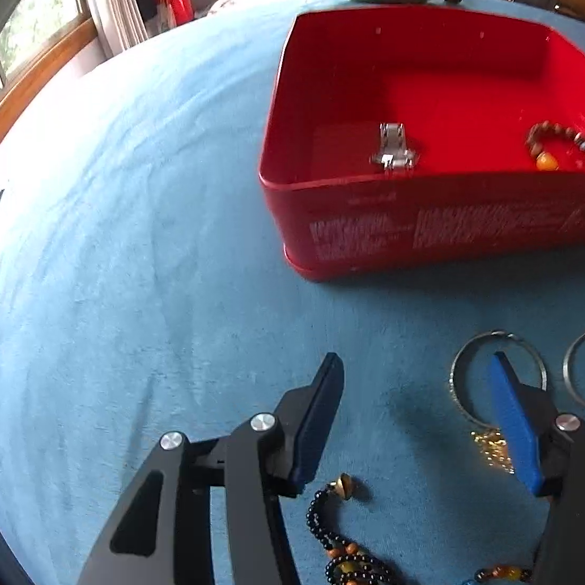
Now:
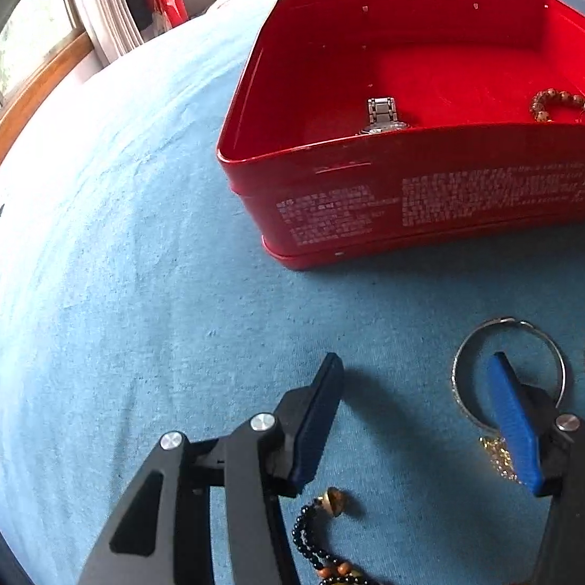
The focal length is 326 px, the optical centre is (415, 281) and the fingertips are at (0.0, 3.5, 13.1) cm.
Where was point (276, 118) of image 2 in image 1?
[299, 139]
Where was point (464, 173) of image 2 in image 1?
[470, 208]
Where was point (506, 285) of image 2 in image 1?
[498, 302]
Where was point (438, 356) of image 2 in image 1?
[438, 361]
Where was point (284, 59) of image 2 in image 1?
[303, 79]
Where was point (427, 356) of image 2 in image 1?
[429, 361]
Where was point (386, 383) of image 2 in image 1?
[393, 383]
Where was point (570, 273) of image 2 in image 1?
[554, 293]
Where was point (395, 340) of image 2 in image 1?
[402, 347]
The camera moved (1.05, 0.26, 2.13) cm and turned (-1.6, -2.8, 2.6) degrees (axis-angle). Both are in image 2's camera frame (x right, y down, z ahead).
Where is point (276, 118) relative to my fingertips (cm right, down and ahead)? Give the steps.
In image 1: (299, 139)
Lens distortion: too large to triangulate
Depth by eye ≈ 15.9 cm
Right of the camera ≈ -8.0 cm
Down from the camera ≈ -9.5 cm
Offset = (right, down, depth) - fingertips = (-8.0, -9.5, 15.9) - (0.0, 3.5, 13.1) = (-8.0, -13.0, 2.8) cm
Is that point where the fingertips would close? no
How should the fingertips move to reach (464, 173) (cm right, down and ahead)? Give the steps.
In image 1: (470, 208)
Lens distortion: too large to triangulate
Depth by eye ≈ 11.1 cm
Right of the camera ≈ 1.8 cm
Down from the camera ≈ -3.9 cm
Offset = (right, down, depth) - fingertips = (1.8, -3.9, 11.1) - (0.0, 3.5, 13.1) = (1.8, -7.4, -2.0) cm
Is that point where the fingertips would close? no
